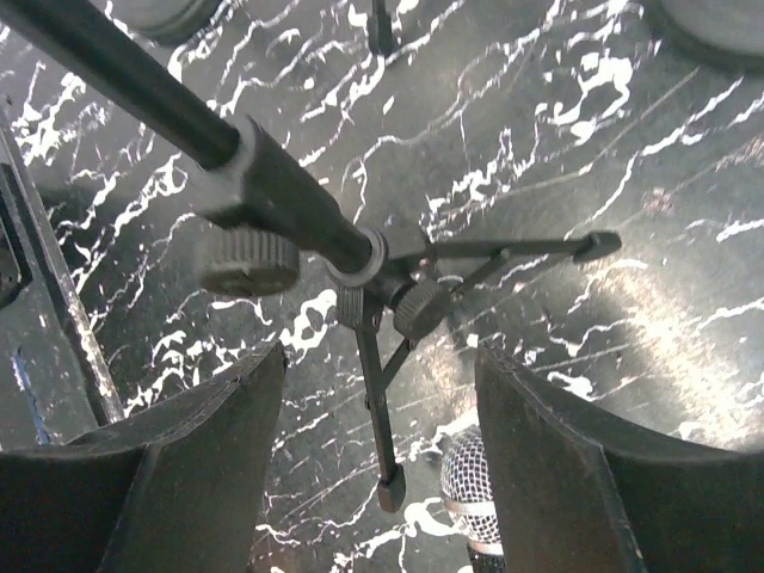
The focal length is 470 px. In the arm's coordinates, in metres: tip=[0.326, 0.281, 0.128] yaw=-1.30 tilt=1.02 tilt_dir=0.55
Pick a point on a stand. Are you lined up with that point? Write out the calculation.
Stand: at (269, 209)
Where the gripper would land if lowered straight down: (462, 346)
Gap right in the picture ≈ 0.000 m
Gap up in the picture ≈ 0.032 m
Picture right, in the arm's axes = (cos(yaw), sin(yaw)) = (cos(-1.30), sin(-1.30)) = (0.267, -0.964)
Picture up, in the arm's axes = (-sin(yaw), cos(yaw)) = (0.964, 0.267)
Move = gap right * picture right + gap up * picture up = 0.000 * (0.267, -0.964) + 0.032 * (0.964, 0.267) = (0.031, 0.009) m
New position = tip + move = (0.326, 0.281) + (0.031, 0.009) = (0.357, 0.290) m
Length of the move = sqrt(0.031^2 + 0.009^2) = 0.032 m
Lined up (within 0.02 m)? 0.032 >= 0.02, so no
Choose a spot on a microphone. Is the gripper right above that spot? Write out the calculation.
Microphone: at (466, 482)
Where the gripper would land if lowered straight down: (462, 346)
Gap right in the picture ≈ 0.014 m
Gap up in the picture ≈ -0.056 m
Picture right, in the arm's axes = (cos(yaw), sin(yaw)) = (cos(-1.30), sin(-1.30)) = (0.267, -0.964)
Picture up, in the arm's axes = (-sin(yaw), cos(yaw)) = (0.964, 0.267)
Move = gap right * picture right + gap up * picture up = 0.014 * (0.267, -0.964) + (-0.056) * (0.964, 0.267) = (-0.050, -0.028) m
New position = tip + move = (0.326, 0.281) + (-0.050, -0.028) = (0.276, 0.253) m
Length of the move = sqrt((-0.050)^2 + (-0.028)^2) = 0.057 m
Lined up (within 0.02 m)? 0.057 >= 0.02, so no
